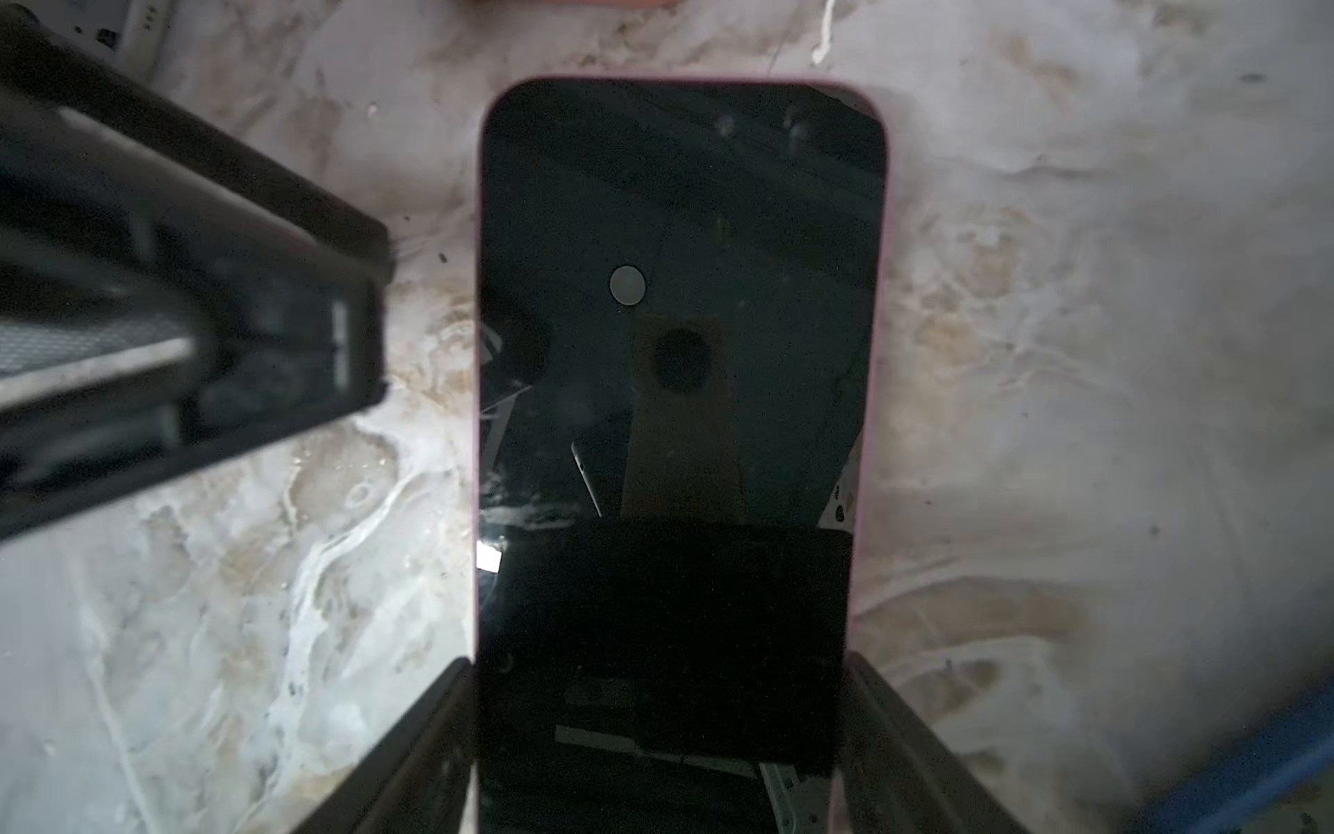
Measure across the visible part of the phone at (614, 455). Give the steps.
Real span ≈ 7.2 cm
Edges: (478, 453), (859, 461)
Apparent span = √((859 − 478)² + (461 − 453)²) = 381 px
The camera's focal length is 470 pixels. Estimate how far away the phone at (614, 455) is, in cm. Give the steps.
Distance = focal length × real span ÷ apparent span = 470 × 7.2 ÷ 381 = 8.9 cm
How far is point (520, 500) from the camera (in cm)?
9.0
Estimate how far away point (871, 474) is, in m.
0.095
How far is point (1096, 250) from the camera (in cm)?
8.7
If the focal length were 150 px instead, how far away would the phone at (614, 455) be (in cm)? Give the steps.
Distance = focal length × real span ÷ apparent span = 150 × 7.2 ÷ 381 = 2.8 cm
